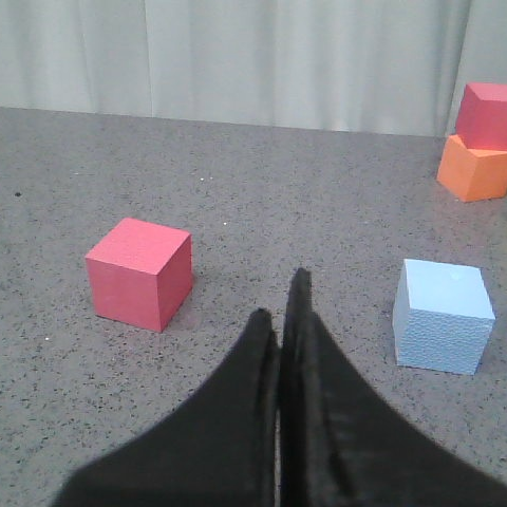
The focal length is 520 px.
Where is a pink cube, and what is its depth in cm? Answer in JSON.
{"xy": [139, 275], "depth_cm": 38.6}
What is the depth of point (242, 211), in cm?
57.6
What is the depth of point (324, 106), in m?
0.77
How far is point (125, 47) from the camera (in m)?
0.73
